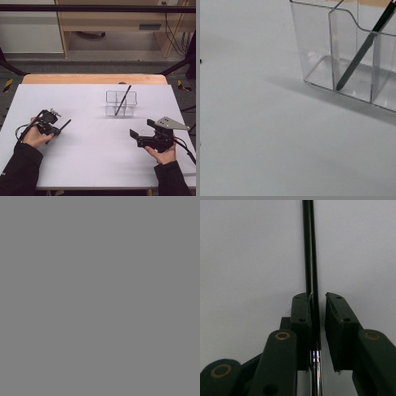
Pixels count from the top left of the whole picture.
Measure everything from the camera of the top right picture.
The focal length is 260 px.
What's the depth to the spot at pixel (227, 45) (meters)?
around 0.391 meters
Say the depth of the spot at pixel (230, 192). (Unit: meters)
around 0.221 meters
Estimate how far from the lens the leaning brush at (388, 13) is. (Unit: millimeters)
around 235 millimeters
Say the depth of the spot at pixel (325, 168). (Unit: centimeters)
around 22.6 centimeters
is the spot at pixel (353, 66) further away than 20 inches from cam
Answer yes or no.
no
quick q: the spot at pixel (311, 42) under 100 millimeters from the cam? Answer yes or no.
no
